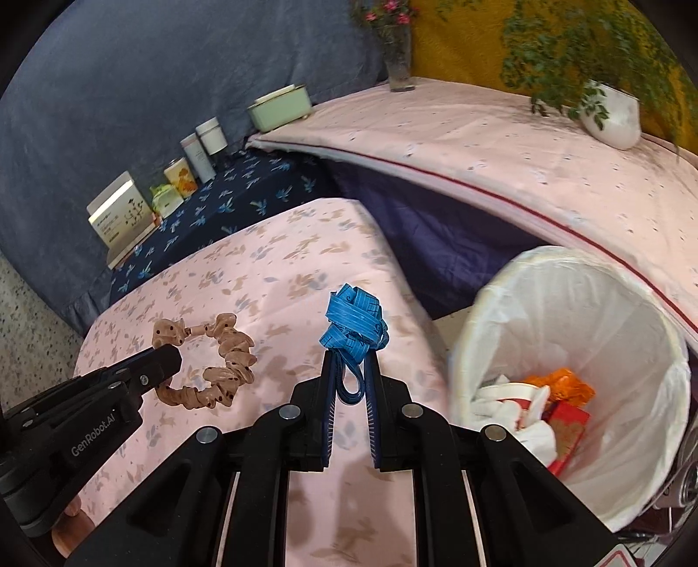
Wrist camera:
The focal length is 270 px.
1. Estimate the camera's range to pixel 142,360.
Its depth is about 4.2 in.
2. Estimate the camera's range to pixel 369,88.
Its depth is about 36.4 in.
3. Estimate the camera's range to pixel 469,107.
Its depth is about 19.6 in.
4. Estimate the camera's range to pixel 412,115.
Its depth is about 20.5 in.
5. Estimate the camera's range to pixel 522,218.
Its depth is about 9.9 in.
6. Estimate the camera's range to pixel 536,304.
Its depth is about 9.7 in.
